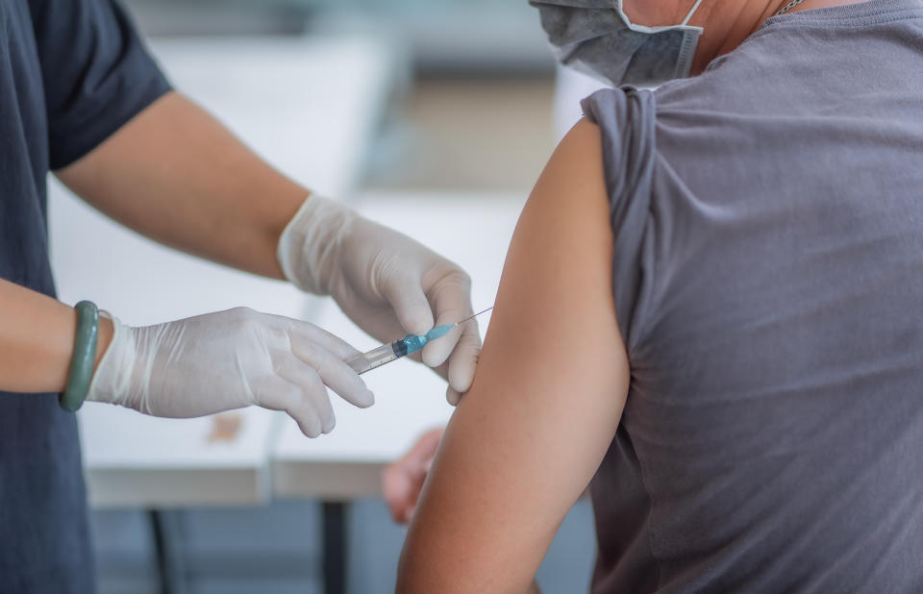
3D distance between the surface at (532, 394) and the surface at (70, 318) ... 29 cm
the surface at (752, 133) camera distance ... 71 cm
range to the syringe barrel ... 84 cm
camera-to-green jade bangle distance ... 77 cm
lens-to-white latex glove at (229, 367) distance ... 81 cm
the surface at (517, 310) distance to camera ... 74 cm
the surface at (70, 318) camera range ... 77 cm
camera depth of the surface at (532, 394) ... 74 cm
